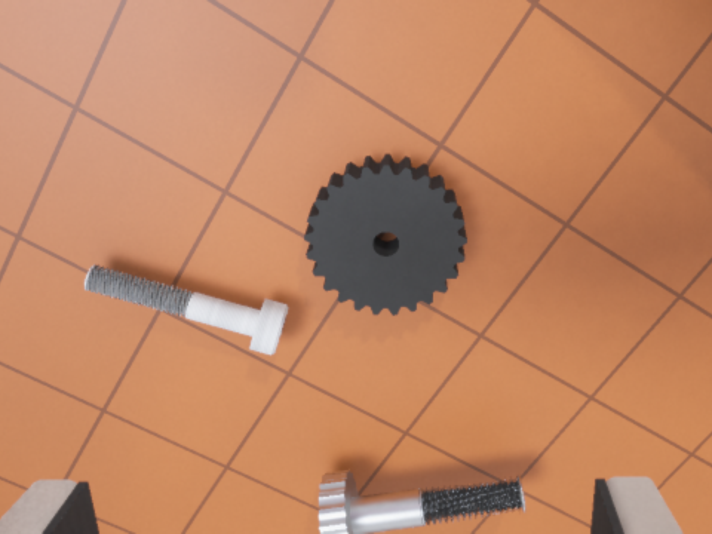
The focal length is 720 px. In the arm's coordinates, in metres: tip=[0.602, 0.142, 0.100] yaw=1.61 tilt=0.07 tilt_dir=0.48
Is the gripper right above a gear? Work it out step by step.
Gear: pixel (395, 211)
Where the gripper would land: (372, 258)
Gap right in the image ≈ 0.007 m
Gap up in the image ≈ 0.014 m
Image right, in the arm's axes = (cos(yaw), sin(yaw)) = (cos(1.61), sin(1.61)) = (-0.039, 0.999)
Image up, in the arm's axes = (-sin(yaw), cos(yaw)) = (-0.999, -0.039)
Move = gap right × image right + gap up × image up = 0.007 × (-0.039, 0.999) + 0.014 × (-0.999, -0.039) = (-0.014, 0.006) m
Target = tip + move = (0.602, 0.142) + (-0.014, 0.006) = (0.588, 0.148) m
Length of the move = √((-0.014)² + 0.006²) = 0.015 m
Lined up (within 0.02 m)? 0.015 < 0.02, so yes
